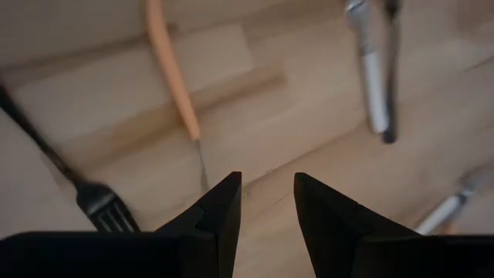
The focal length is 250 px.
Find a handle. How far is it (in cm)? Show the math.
Position in the image: (373, 77)
Endpoints: (368, 52), (381, 132)
Apparent size = sqrt((381 - 368)**2 + (132 - 52)**2) = 81 px
Real size ~ 8.9 cm
Depth = focal length * real size / apparent size = 250 * 8.9 / 81 = 27.5 cm
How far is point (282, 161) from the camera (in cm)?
24.4
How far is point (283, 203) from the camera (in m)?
0.250
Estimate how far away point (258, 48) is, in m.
0.222
